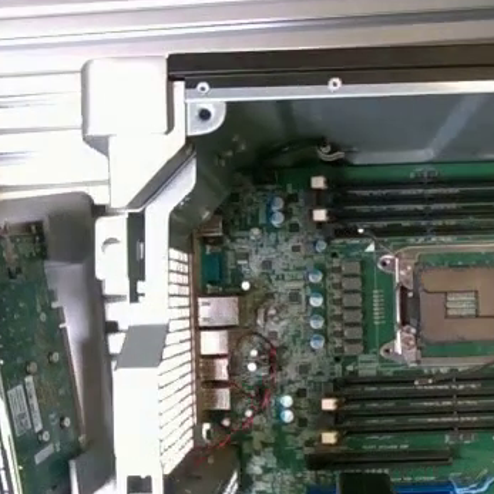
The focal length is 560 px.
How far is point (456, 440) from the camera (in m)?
0.355
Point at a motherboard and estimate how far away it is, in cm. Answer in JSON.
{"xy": [450, 328], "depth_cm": 35.6}
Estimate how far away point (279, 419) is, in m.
0.357
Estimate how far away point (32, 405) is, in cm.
31.1
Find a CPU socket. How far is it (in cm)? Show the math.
Location: (466, 296)
Opposite edges: (459, 246), (461, 365)
Span in pixels = √((461 − 459)² + (365 − 246)²) = 119 px
Physical span ≈ 7.6 cm
Depth = focal length × physical span / span in pixels = 560 × 7.6 / 119 = 35.8 cm
